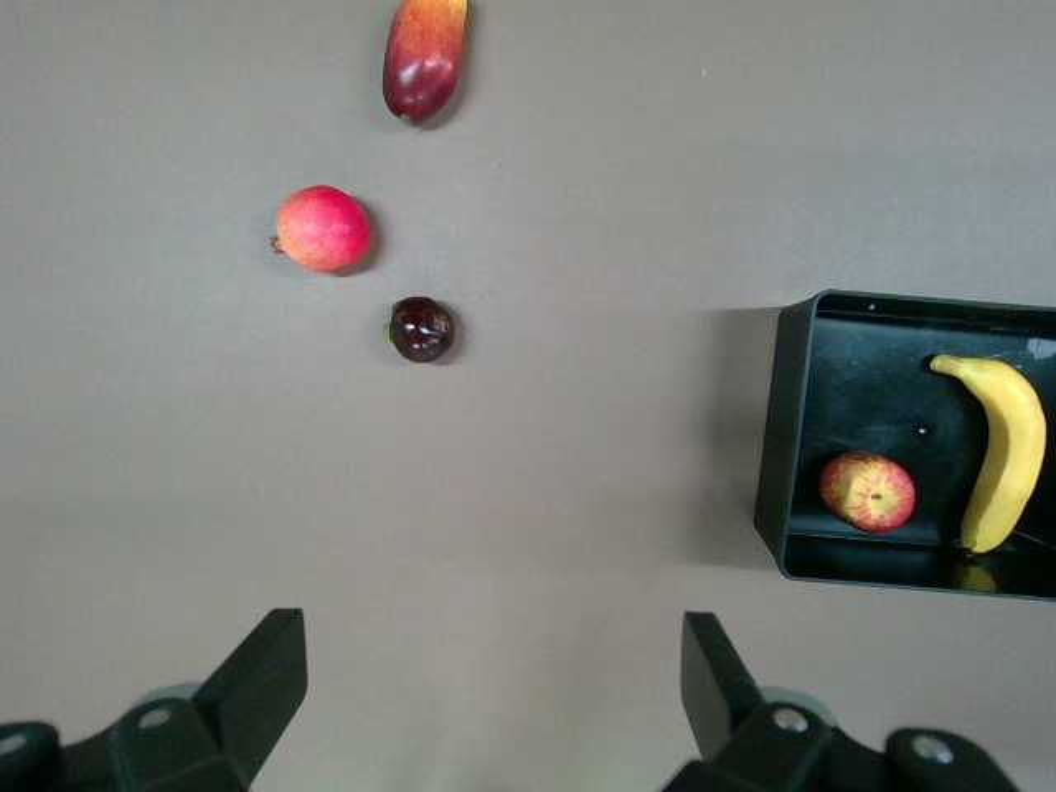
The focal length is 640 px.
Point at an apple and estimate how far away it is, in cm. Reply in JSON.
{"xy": [867, 487], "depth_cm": 55.9}
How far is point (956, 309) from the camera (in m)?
0.532
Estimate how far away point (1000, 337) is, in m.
0.604
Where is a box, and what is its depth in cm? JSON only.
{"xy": [852, 386], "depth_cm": 61.5}
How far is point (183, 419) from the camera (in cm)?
64.0
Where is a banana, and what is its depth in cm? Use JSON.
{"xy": [1013, 457], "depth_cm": 57.4}
